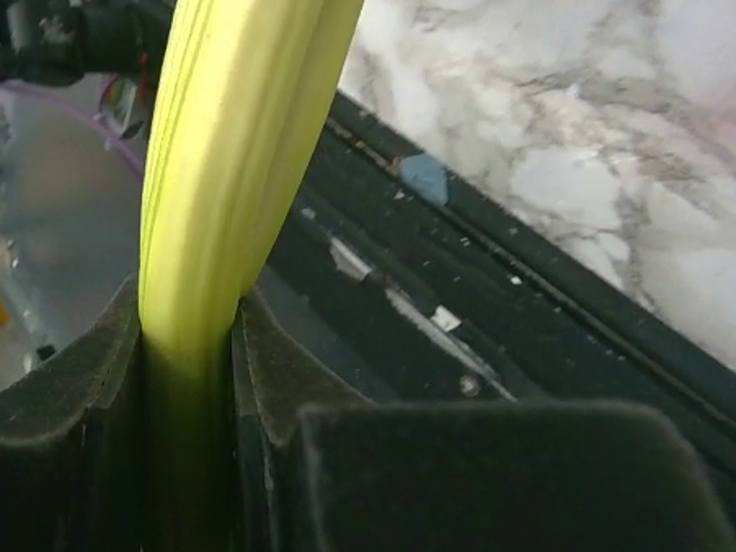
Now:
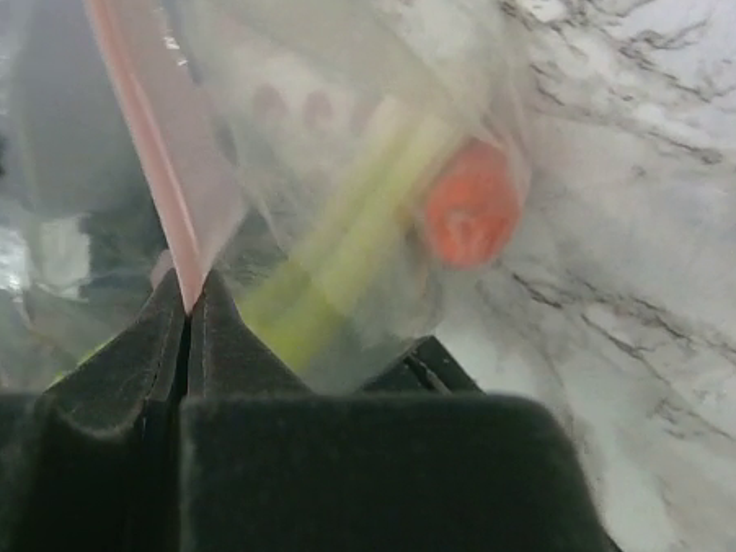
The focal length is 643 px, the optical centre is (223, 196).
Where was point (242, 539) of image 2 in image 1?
on the gripper
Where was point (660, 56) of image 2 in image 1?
out of view
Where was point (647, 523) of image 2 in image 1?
[421, 108]
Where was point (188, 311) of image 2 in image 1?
on the gripper
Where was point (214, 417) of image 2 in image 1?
on the gripper
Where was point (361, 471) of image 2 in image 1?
on the gripper
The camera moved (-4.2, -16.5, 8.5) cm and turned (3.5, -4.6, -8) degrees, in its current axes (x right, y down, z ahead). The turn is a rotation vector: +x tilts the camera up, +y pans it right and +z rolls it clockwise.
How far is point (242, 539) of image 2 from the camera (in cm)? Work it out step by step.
Match in image 1: it moves with the camera, so can't triangulate
Depth by eye ≈ 2.9 cm
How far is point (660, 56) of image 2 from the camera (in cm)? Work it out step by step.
Match in image 1: out of view, so can't triangulate
Depth by eye ≈ 29.5 cm
